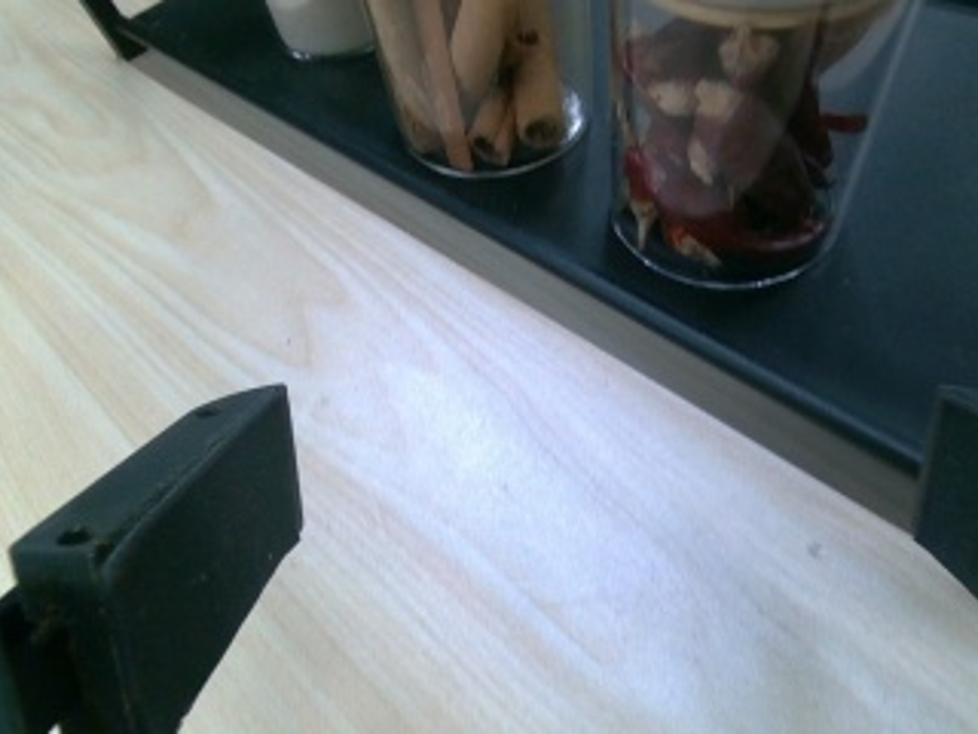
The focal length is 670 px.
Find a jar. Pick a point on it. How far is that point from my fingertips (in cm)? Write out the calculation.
Where the fingertips would meet: at (598, 405), depth ≈ 11.2 cm
Jar: at (747, 77), depth ≈ 12.9 cm
Ahead = object depth − fingertip depth = 12.9 − 11.2 = 1.7 cm
Right of the fingertips ≈ 3.0 cm
Down from the fingertips ≈ -6.3 cm
Total distance = √(ahead² + right² + down²) = √(1.7² + 3.0² + (-6.3)²) = 7.2 cm
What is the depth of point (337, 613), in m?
0.149
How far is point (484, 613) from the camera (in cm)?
14.5
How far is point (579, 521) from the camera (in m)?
0.154
